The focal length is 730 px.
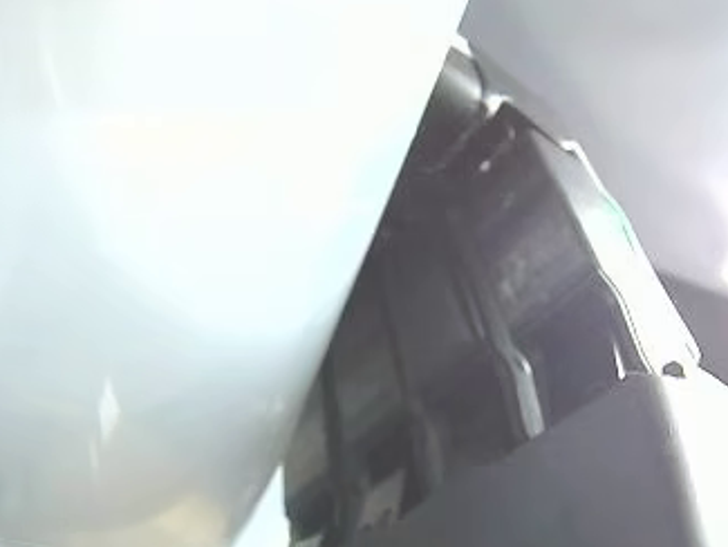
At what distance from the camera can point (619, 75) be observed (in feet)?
1.234

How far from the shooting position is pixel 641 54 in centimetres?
36.7

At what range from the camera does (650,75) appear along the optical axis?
369 millimetres

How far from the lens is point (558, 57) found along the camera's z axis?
387mm

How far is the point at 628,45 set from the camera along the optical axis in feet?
1.204

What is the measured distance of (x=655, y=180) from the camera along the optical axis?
394 millimetres

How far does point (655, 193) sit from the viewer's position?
398 mm
